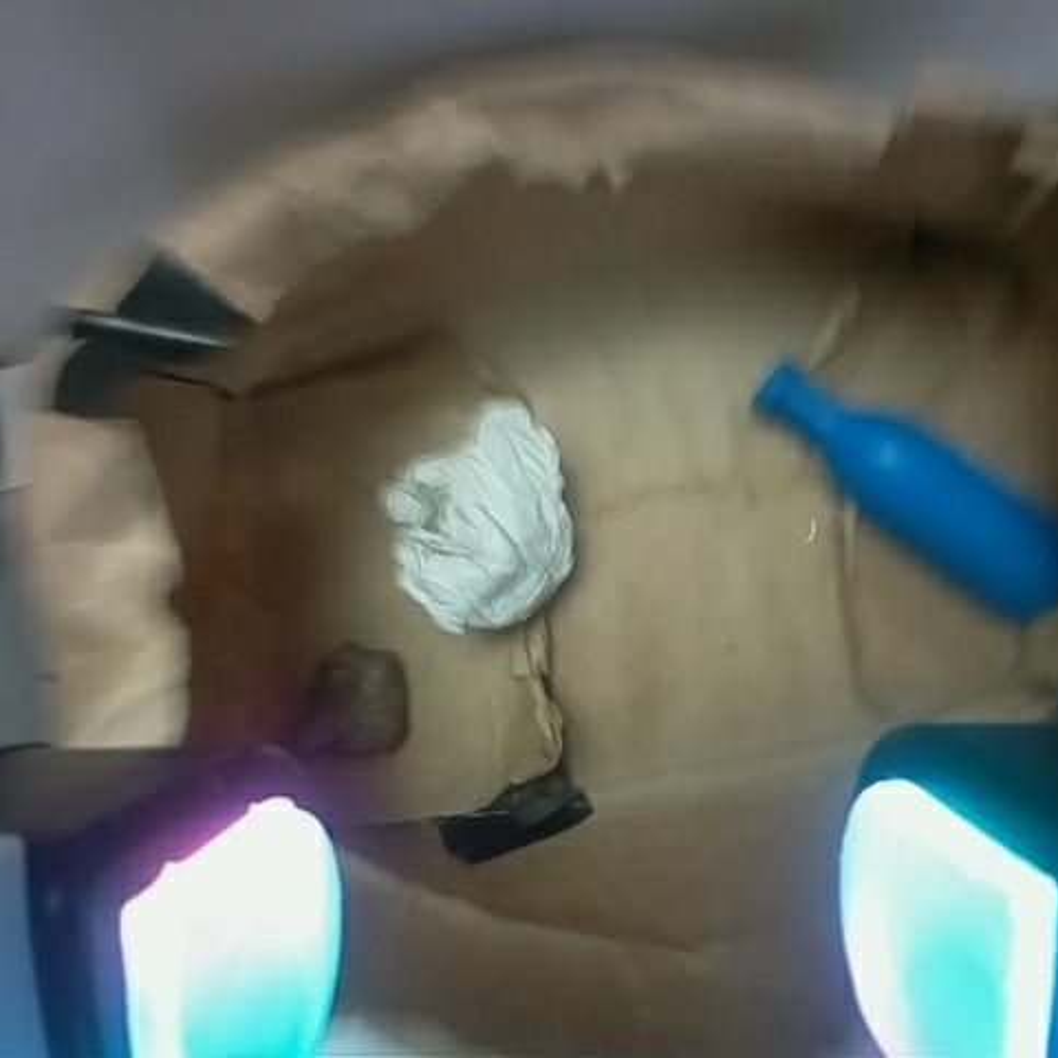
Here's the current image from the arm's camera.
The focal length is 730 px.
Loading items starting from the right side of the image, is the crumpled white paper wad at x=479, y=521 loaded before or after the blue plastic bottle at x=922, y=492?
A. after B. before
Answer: A
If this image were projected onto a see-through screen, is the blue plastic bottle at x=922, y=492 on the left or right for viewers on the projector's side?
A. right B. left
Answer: A
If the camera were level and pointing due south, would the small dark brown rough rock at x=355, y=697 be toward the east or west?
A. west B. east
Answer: B
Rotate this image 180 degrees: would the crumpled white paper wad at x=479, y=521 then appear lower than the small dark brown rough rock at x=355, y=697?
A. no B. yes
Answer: B
